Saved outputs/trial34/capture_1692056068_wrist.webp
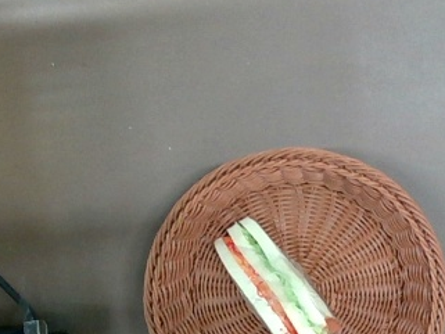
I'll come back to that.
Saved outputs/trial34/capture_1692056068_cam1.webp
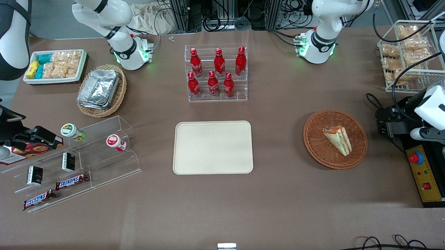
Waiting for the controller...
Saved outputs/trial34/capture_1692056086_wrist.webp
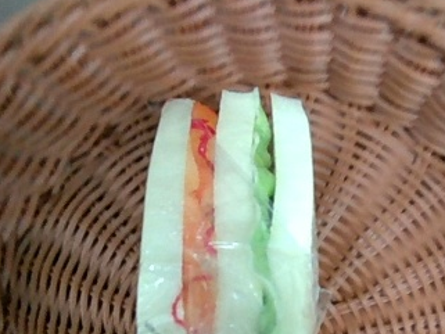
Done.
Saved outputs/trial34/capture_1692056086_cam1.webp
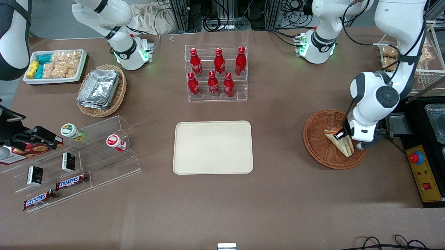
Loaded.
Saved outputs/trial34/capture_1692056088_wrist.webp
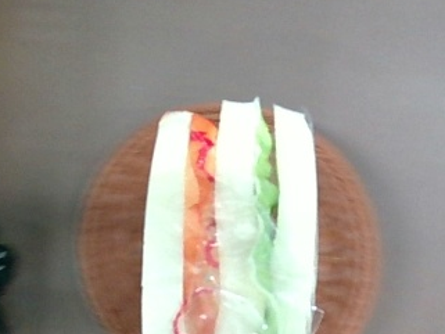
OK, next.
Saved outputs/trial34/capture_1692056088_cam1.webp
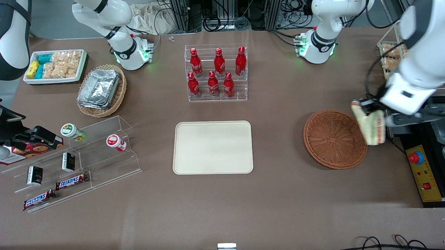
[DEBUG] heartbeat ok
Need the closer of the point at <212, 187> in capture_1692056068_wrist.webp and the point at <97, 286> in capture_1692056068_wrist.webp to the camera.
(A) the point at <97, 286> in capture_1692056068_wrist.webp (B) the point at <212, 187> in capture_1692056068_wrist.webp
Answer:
(B)
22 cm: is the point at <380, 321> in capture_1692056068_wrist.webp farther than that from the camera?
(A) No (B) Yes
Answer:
(B)
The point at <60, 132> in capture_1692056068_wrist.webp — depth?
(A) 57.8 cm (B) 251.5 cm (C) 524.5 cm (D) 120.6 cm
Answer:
(A)
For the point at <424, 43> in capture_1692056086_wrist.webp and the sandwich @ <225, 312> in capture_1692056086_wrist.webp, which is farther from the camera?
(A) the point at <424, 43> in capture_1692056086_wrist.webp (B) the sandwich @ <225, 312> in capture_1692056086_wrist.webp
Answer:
(A)
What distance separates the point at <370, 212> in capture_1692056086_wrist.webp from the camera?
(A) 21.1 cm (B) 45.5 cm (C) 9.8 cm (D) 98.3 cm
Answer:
(A)
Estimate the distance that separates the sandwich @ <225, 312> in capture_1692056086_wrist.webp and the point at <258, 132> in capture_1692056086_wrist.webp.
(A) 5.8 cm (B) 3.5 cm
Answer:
(A)
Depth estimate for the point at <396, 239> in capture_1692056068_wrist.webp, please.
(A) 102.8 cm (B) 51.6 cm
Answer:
(B)
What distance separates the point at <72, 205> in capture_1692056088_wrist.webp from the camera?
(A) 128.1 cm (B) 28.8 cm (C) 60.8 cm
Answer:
(C)
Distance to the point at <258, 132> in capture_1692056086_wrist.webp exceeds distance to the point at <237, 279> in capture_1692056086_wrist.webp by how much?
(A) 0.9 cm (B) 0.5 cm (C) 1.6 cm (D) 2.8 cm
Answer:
(D)
